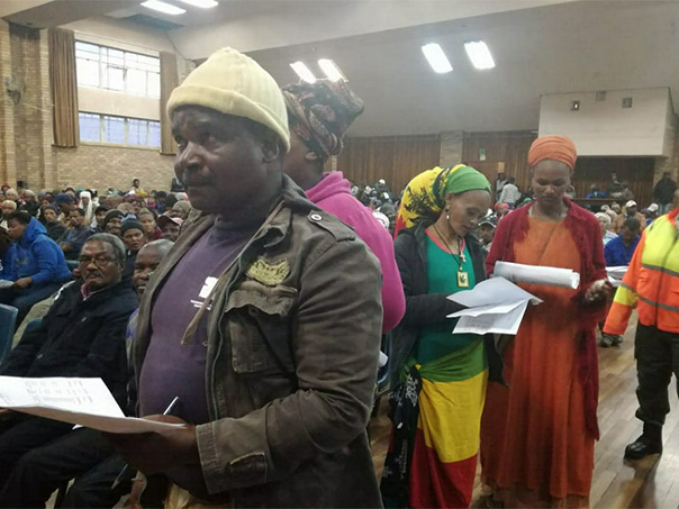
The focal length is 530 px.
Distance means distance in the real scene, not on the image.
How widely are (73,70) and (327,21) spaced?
7110 mm

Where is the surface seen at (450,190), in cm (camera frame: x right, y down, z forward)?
(43, -25, 206)

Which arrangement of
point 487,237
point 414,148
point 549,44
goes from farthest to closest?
1. point 414,148
2. point 549,44
3. point 487,237

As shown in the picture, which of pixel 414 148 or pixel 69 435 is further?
pixel 414 148

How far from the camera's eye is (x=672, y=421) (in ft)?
11.3

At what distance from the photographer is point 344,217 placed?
145 cm

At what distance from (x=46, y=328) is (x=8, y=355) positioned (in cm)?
35

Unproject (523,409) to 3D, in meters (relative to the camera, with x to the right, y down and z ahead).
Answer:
(0.81, 0.68, 2.31)

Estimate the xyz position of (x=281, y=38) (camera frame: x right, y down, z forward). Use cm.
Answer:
(-123, -458, 1115)

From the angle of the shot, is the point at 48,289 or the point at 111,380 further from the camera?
the point at 48,289

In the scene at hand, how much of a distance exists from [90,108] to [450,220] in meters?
14.3

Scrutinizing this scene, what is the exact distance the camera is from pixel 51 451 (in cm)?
192

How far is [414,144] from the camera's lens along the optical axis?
1765 cm

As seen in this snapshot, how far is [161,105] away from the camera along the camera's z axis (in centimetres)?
1544

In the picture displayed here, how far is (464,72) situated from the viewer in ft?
42.8

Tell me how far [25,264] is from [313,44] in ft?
27.1

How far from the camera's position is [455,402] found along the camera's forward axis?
2025 millimetres

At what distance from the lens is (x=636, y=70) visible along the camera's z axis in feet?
38.2

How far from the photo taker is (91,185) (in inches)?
553

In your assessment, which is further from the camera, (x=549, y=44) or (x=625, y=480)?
(x=549, y=44)

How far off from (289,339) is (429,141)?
17211 mm

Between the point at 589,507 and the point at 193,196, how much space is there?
239 cm

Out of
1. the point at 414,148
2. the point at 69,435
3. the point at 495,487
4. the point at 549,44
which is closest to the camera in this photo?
the point at 69,435
